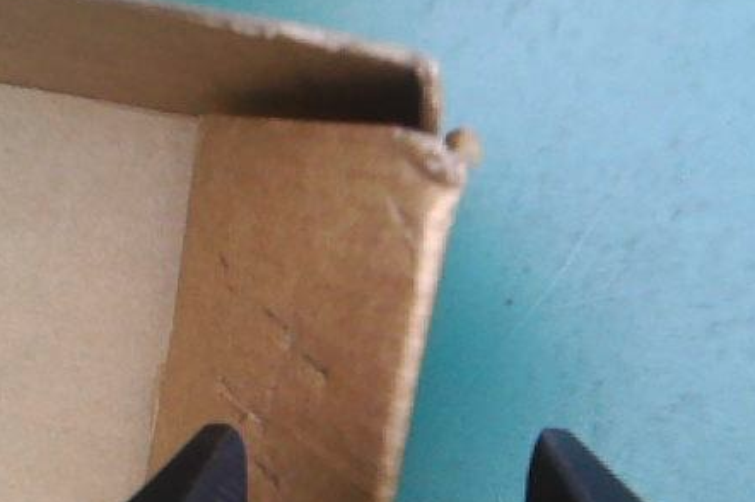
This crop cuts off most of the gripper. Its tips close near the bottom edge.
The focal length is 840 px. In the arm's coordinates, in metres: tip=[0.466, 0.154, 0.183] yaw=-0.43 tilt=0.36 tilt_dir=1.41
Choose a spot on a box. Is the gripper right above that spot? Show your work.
Box: pixel (132, 221)
Where the gripper would land: (385, 487)
Error right in the picture ≈ -0.074 m
Error up in the picture ≈ 0.042 m
Picture right, in the arm's axes = (cos(yaw), sin(yaw)) = (cos(-0.43), sin(-0.43)) = (0.909, -0.417)
Picture up, in the arm's axes = (-sin(yaw), cos(yaw)) = (0.417, 0.909)
Move = error right · picture right + error up · picture up = -0.074 · (0.909, -0.417) + 0.042 · (0.417, 0.909) = (-0.050, 0.069) m
New position = tip + move = (0.466, 0.154) + (-0.050, 0.069) = (0.416, 0.223) m
Distance to move = √((-0.050)² + 0.069²) = 0.085 m
Lined up (within 0.02 m)? 0.085 ≥ 0.02, so no
